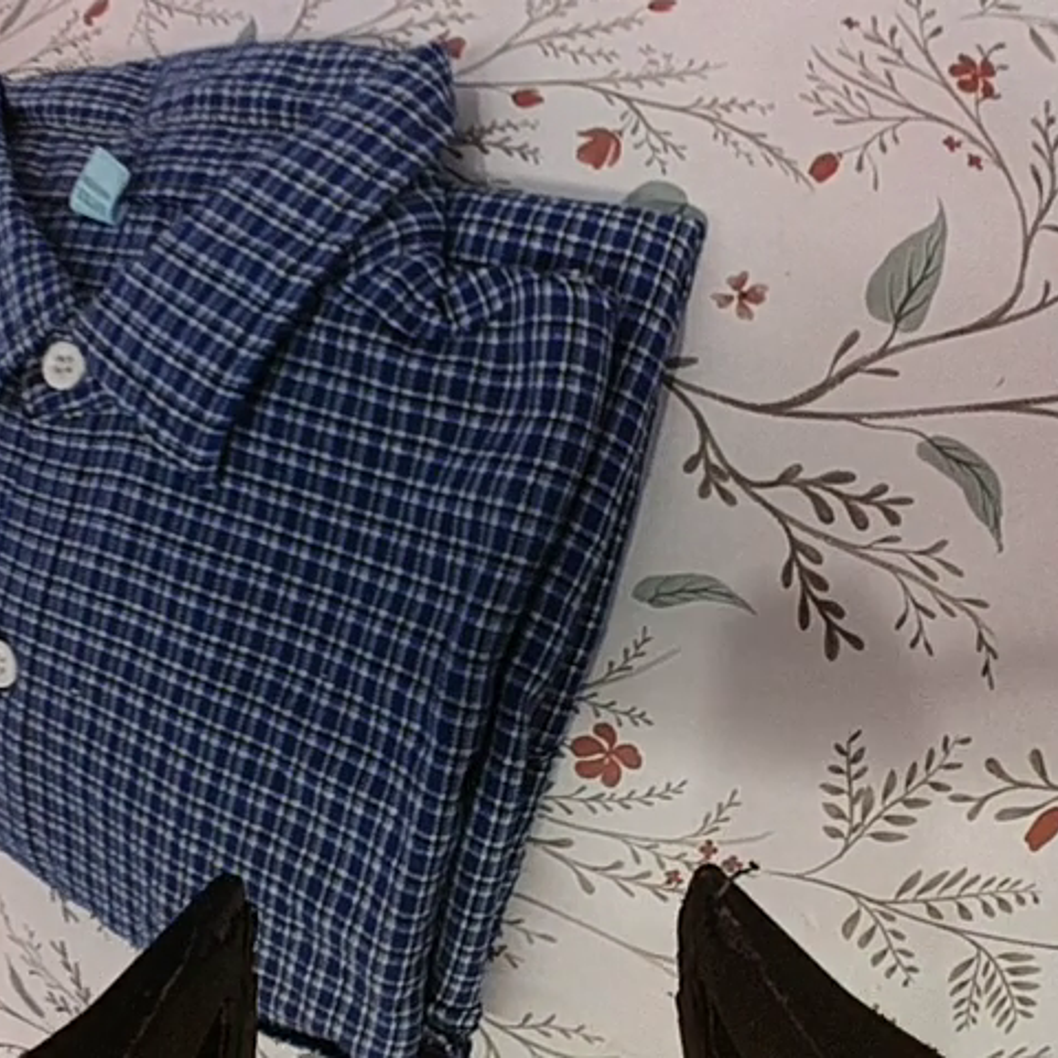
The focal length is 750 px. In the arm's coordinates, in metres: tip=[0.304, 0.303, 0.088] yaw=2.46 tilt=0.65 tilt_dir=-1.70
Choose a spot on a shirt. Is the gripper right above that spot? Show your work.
Shirt: pixel (239, 501)
Spot straight below the gripper: (578, 792)
Error right in the image ≈ -0.064 m
Error up in the image ≈ 0.064 m
Image right, in the arm's axes = (cos(yaw), sin(yaw)) = (cos(2.46), sin(2.46)) = (-0.777, 0.630)
Image up, in the arm's axes = (-sin(yaw), cos(yaw)) = (-0.630, -0.777)
Move = error right * image right + error up * image up = -0.064 * (-0.777, 0.630) + 0.064 * (-0.630, -0.777) = (0.009, -0.090) m
New position = tip + move = (0.304, 0.303) + (0.009, -0.090) = (0.313, 0.213) m
Distance to move = sqrt(0.009^2 + (-0.090)^2) = 0.090 m
Lined up (within 0.02 m)? 0.090 >= 0.02, so no
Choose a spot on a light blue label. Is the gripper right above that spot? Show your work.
Light blue label: pixel (102, 186)
Spot straight below the gripper: (578, 792)
Error right in the image ≈ -0.101 m
Error up in the image ≈ 0.145 m
Image right, in the arm's axes = (cos(yaw), sin(yaw)) = (cos(2.46), sin(2.46)) = (-0.777, 0.630)
Image up, in the arm's axes = (-sin(yaw), cos(yaw)) = (-0.630, -0.777)
Move = error right * image right + error up * image up = -0.101 * (-0.777, 0.630) + 0.145 * (-0.630, -0.777) = (-0.013, -0.176) m
New position = tip + move = (0.304, 0.303) + (-0.013, -0.176) = (0.291, 0.127) m
Distance to move = sqrt((-0.013)^2 + (-0.176)^2) = 0.176 m
Lined up (within 0.02 m)? 0.176 >= 0.02, so no
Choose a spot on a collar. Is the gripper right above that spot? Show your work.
Collar: pixel (179, 336)
Spot straight below the gripper: (578, 792)
Error right in the image ≈ -0.072 m
Error up in the image ≈ 0.099 m
Image right, in the arm's axes = (cos(yaw), sin(yaw)) = (cos(2.46), sin(2.46)) = (-0.777, 0.630)
Image up, in the arm's axes = (-sin(yaw), cos(yaw)) = (-0.630, -0.777)
Move = error right * image right + error up * image up = -0.072 * (-0.777, 0.630) + 0.099 * (-0.630, -0.777) = (-0.006, -0.122) m
New position = tip + move = (0.304, 0.303) + (-0.006, -0.122) = (0.298, 0.181) m
Distance to move = sqrt((-0.006)^2 + (-0.122)^2) = 0.122 m
Lined up (within 0.02 m)? 0.122 >= 0.02, so no
